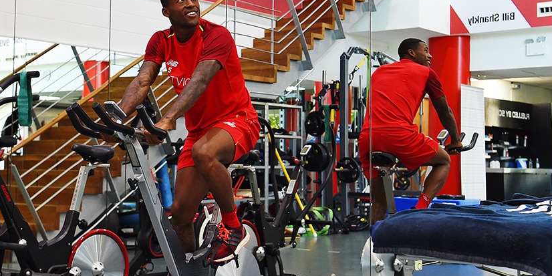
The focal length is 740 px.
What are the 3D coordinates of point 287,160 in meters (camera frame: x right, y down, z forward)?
(0.08, 0.15, 5.00)

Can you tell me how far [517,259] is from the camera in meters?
2.01

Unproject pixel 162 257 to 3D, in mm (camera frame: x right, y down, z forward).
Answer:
(-854, 896, 5507)

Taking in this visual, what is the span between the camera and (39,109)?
6.21 meters

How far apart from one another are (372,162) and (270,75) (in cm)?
112

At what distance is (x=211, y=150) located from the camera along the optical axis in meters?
3.45

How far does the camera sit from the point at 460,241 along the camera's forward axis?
2108 millimetres

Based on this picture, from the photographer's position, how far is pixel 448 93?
3.99 metres

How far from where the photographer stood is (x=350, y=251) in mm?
4355

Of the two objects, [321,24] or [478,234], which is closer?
[478,234]

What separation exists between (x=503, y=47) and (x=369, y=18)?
790mm

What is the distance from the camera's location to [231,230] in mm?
3718

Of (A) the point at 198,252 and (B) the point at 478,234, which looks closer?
(B) the point at 478,234

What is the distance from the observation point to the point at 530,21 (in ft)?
12.9

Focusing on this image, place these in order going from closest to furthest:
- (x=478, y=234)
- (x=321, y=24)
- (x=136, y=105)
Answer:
(x=478, y=234) < (x=136, y=105) < (x=321, y=24)

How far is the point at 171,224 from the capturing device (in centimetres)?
359

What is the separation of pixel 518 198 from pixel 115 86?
3.33m

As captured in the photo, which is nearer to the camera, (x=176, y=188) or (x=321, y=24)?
(x=176, y=188)

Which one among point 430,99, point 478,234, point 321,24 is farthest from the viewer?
point 321,24

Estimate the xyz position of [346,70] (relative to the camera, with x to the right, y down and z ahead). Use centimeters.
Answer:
(42, -40, 441)

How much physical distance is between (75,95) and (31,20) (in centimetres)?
84

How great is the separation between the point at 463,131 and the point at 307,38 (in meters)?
1.31

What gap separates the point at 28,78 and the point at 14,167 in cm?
89
